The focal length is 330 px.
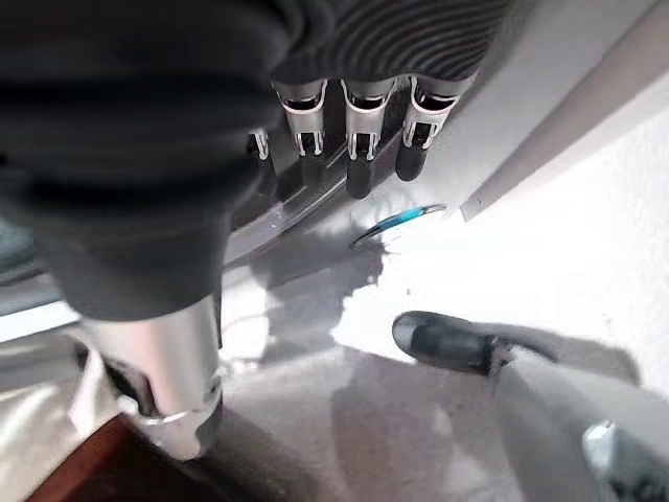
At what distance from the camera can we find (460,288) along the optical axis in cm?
50.9

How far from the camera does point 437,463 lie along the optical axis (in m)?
0.501

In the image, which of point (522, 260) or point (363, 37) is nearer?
point (363, 37)

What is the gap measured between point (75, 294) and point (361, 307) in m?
0.499

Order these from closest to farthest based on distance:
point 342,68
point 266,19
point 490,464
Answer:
point 266,19
point 342,68
point 490,464

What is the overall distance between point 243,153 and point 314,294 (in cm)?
50.8

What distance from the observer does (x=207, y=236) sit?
65 millimetres

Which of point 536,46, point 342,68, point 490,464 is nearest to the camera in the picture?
point 342,68

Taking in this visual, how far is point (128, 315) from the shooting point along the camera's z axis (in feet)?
0.224

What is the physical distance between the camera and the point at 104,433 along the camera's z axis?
20.85 inches

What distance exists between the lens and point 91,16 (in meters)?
0.038

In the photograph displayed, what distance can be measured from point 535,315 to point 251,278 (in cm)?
43.4

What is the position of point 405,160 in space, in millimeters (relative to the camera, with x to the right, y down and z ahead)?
(41, -51, 157)

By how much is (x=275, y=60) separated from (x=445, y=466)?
58.9 centimetres

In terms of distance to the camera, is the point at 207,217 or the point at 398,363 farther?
the point at 398,363

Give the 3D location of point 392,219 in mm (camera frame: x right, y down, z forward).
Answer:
(90, -58, 401)

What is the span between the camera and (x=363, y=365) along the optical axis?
537 mm

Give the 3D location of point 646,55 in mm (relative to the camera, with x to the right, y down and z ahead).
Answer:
(143, -92, 140)

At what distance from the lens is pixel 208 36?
44 mm

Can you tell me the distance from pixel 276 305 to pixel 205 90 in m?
0.544

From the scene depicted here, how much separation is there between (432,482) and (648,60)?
55.2cm

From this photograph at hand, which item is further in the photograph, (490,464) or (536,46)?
(490,464)

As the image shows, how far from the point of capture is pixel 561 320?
0.472m
